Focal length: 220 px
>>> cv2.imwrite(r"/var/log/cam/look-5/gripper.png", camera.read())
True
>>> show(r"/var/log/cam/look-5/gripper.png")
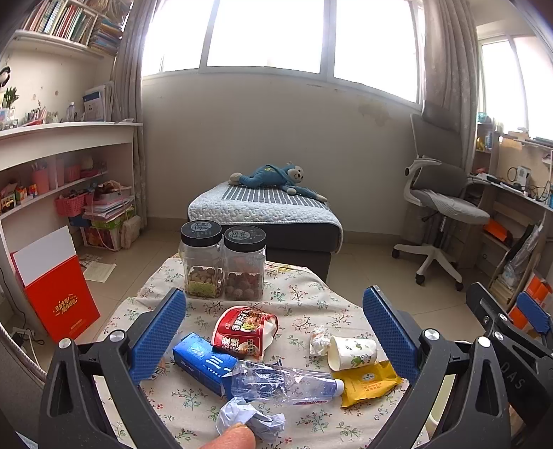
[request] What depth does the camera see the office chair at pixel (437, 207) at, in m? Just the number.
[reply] 0.91
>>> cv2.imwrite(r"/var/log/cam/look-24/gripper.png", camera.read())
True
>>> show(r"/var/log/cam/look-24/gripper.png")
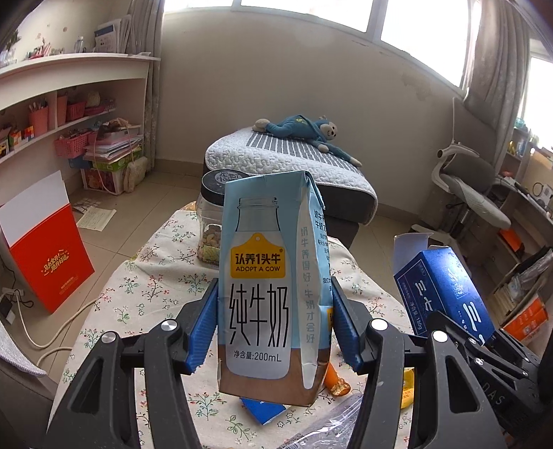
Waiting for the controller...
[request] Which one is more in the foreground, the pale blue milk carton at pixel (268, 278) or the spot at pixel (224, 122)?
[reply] pale blue milk carton at pixel (268, 278)
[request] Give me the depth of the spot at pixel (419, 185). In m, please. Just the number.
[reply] 1.24
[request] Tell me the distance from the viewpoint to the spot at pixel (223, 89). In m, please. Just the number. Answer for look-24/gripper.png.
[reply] 0.99
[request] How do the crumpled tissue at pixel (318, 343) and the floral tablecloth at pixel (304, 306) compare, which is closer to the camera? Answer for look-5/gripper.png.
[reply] crumpled tissue
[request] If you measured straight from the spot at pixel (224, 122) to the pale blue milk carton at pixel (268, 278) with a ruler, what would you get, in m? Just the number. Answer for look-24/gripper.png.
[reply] 1.20
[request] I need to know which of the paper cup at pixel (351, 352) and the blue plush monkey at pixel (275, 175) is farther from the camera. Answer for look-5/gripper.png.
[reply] blue plush monkey
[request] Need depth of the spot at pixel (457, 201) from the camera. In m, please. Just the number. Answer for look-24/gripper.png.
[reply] 0.94
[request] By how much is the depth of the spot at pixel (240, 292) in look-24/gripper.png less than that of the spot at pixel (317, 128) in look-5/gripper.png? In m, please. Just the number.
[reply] 1.11
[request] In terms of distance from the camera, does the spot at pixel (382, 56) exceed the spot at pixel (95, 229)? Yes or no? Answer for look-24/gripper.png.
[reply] yes
